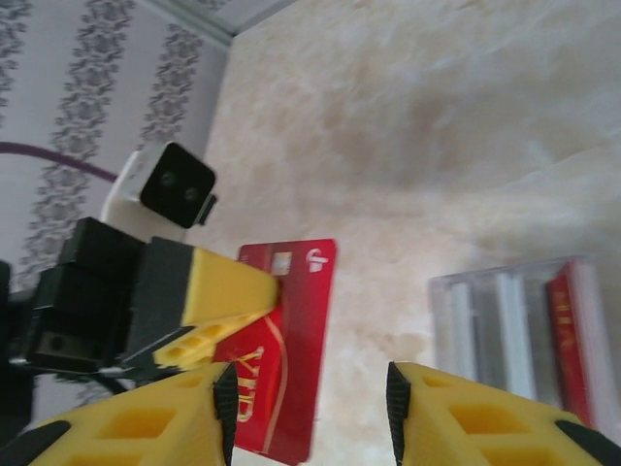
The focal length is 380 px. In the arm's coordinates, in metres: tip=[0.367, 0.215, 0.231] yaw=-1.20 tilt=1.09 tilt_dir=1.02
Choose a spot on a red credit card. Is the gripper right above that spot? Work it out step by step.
Red credit card: at (277, 351)
Spot straight below the gripper: (583, 372)
Error right in the image ≈ -0.056 m
Error up in the image ≈ 0.010 m
Image right, in the arm's axes = (cos(yaw), sin(yaw)) = (cos(-1.20), sin(-1.20)) = (0.362, -0.932)
Image up, in the arm's axes = (-sin(yaw), cos(yaw)) = (0.932, 0.362)
Move = error right × image right + error up × image up = -0.056 × (0.362, -0.932) + 0.010 × (0.932, 0.362) = (-0.011, 0.056) m
Goal = tip + move = (0.367, 0.215) + (-0.011, 0.056) = (0.356, 0.271) m
Length of the move = √((-0.011)² + 0.056²) = 0.057 m
Lined up (within 0.02 m)? 0.057 ≥ 0.02, so no
